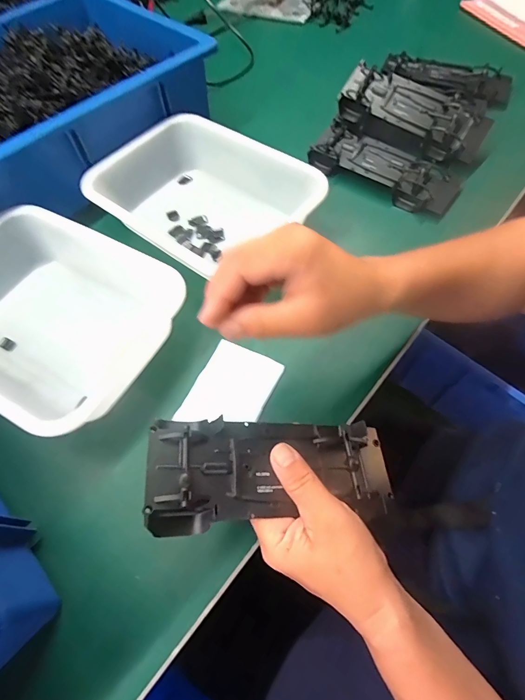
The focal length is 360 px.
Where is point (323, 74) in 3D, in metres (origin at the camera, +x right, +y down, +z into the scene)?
(0.124, -0.560, 0.736)

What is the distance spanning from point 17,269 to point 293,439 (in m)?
0.382

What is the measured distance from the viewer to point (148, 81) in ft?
1.418

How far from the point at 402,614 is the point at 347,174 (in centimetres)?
46.4

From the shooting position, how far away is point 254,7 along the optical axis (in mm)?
747

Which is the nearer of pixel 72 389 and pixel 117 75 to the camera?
pixel 72 389

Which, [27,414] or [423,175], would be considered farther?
[423,175]

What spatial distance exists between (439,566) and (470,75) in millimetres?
679

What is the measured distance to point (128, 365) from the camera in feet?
1.185

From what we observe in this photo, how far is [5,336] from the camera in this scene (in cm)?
39.3

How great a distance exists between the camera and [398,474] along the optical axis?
1.888 ft

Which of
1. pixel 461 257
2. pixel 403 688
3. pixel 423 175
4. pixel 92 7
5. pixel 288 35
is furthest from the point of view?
pixel 288 35

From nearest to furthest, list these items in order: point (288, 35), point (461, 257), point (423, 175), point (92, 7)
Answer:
point (461, 257)
point (423, 175)
point (92, 7)
point (288, 35)

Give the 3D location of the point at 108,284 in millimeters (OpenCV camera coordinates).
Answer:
(-175, -74, 412)

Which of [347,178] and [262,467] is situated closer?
[262,467]

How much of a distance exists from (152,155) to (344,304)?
38.7 centimetres

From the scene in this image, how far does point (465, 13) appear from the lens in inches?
28.15

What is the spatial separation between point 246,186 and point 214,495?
38.9 centimetres

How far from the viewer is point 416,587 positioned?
1.313ft

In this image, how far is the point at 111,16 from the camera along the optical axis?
0.590 meters

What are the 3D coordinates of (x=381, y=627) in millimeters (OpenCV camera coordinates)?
(72, 169, 220)

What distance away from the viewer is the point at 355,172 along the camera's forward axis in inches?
18.48

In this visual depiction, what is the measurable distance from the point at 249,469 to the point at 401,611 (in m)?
0.127
